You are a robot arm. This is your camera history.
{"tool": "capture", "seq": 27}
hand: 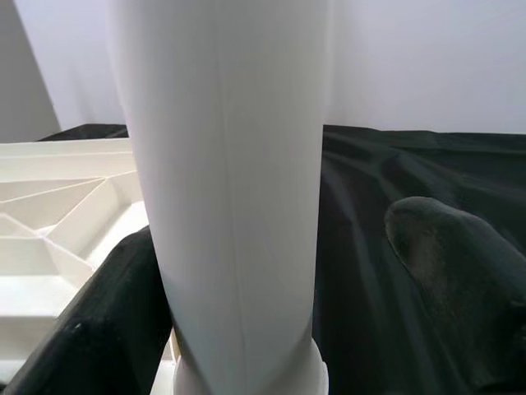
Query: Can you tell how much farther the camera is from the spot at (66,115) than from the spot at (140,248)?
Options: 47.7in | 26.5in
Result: 26.5in
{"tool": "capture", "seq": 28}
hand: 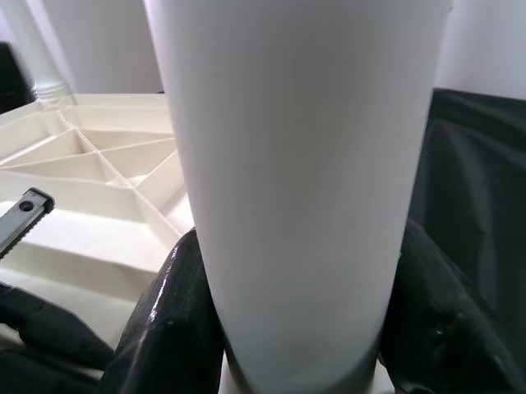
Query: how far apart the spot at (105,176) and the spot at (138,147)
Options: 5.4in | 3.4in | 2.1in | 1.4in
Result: 2.1in
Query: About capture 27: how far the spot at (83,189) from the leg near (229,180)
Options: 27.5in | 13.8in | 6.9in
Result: 13.8in
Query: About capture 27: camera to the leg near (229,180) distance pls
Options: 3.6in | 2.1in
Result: 2.1in
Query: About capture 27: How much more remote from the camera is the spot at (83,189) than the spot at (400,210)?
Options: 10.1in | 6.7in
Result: 10.1in
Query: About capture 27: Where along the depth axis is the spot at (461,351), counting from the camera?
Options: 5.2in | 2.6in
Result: 2.6in
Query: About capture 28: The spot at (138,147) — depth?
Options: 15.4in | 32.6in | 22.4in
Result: 15.4in
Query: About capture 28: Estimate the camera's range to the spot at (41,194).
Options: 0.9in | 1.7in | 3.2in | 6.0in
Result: 6.0in
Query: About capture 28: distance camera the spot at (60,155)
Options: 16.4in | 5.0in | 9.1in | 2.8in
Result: 16.4in
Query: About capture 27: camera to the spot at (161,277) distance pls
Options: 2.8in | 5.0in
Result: 2.8in
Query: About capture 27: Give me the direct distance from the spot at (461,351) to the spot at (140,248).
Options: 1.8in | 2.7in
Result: 2.7in
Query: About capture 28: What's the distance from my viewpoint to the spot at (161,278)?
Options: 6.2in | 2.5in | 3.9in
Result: 2.5in
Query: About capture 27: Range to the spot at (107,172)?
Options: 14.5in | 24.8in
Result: 14.5in
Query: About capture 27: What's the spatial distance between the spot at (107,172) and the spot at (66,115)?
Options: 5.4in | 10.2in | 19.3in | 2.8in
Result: 19.3in
